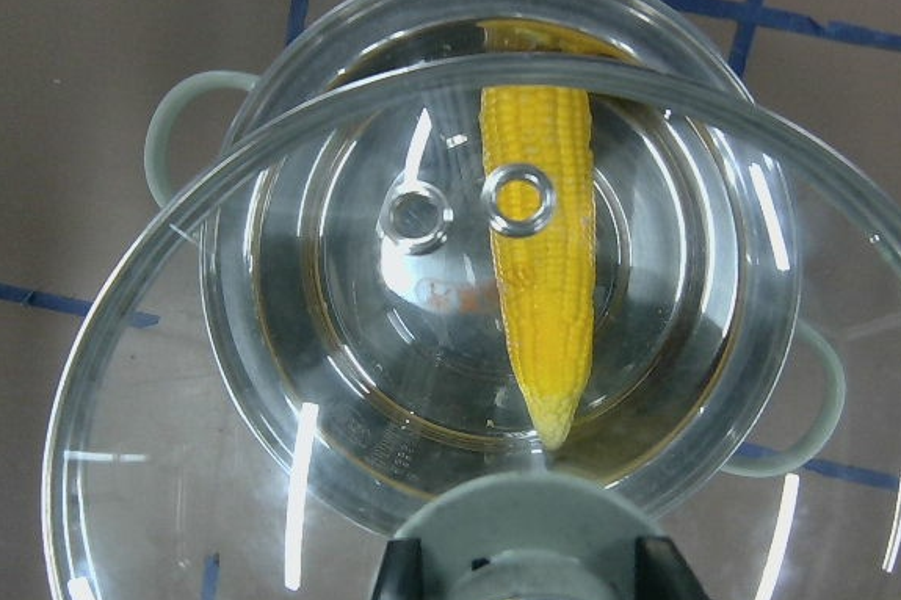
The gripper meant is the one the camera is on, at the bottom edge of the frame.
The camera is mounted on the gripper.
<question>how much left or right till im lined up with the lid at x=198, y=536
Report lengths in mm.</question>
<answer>left 164 millimetres</answer>
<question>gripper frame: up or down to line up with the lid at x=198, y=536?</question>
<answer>down</answer>
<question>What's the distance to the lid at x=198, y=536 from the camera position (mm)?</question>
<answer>approx. 395 millimetres</answer>
